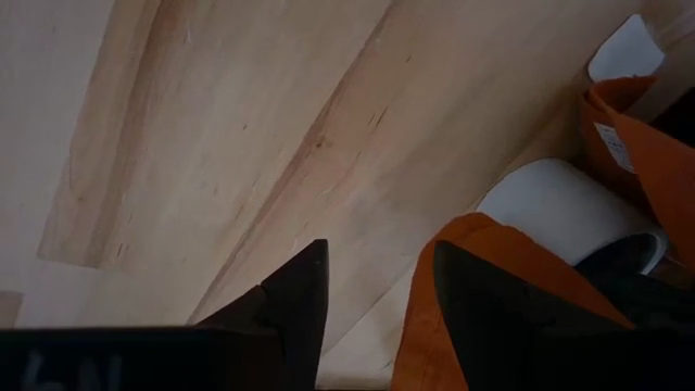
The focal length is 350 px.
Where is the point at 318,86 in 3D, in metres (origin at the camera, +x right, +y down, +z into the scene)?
(-0.015, -0.054, 0.168)

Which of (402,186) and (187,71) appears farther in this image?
(402,186)

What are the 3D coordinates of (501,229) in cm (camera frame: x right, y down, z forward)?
(8.5, 1.7, 19.7)

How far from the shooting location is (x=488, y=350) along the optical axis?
7.3 cm

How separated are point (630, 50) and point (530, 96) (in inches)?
2.55

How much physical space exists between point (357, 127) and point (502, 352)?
0.460 ft

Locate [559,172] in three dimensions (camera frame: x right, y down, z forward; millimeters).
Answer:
(141, -18, 234)

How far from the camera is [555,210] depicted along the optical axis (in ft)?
0.702

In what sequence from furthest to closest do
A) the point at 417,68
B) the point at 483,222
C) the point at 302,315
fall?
1. the point at 483,222
2. the point at 417,68
3. the point at 302,315

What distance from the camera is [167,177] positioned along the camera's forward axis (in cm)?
17.6

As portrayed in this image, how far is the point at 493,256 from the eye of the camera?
0.177 meters

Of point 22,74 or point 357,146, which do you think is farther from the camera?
point 357,146

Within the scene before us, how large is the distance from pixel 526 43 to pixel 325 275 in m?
0.170

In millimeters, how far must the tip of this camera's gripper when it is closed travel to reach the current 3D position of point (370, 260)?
156

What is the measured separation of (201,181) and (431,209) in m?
0.150

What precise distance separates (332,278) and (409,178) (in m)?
0.099

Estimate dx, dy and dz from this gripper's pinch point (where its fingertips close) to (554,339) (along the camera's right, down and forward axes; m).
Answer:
(0.021, 0.002, -0.056)

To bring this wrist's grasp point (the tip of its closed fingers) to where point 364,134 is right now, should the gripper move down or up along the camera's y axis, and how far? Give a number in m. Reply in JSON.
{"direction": "up", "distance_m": 0.054}

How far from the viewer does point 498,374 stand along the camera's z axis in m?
0.069

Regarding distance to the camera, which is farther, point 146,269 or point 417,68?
point 146,269

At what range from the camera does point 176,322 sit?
0.248m

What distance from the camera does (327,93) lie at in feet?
0.562

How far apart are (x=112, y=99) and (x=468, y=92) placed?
0.567ft

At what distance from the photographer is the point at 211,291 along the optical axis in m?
0.237

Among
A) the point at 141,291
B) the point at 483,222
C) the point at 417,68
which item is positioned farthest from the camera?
the point at 141,291

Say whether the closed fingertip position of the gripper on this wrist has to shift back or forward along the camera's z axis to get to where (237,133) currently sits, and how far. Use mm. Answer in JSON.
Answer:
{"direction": "forward", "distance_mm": 61}

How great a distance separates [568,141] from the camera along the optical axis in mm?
241
